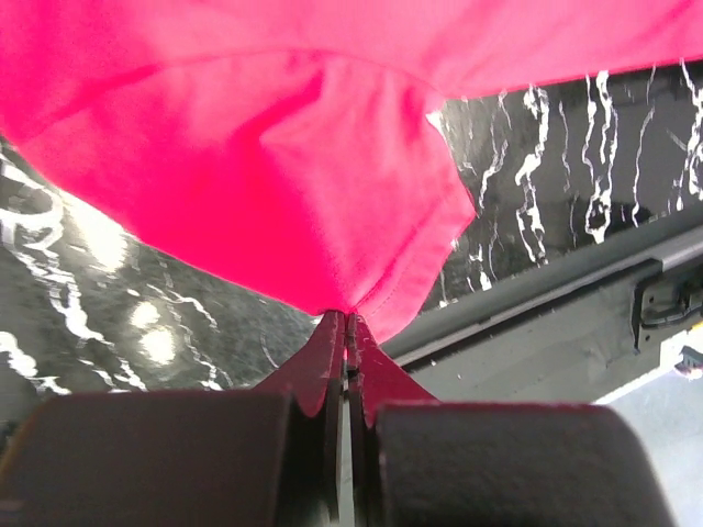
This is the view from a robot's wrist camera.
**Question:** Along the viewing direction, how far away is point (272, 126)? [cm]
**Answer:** Depth: 21.0 centimeters.

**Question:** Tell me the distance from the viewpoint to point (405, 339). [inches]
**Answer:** Its depth is about 11.9 inches.

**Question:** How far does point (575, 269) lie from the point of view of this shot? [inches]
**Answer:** About 13.3 inches from the camera.

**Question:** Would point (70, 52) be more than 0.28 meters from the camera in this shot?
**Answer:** no

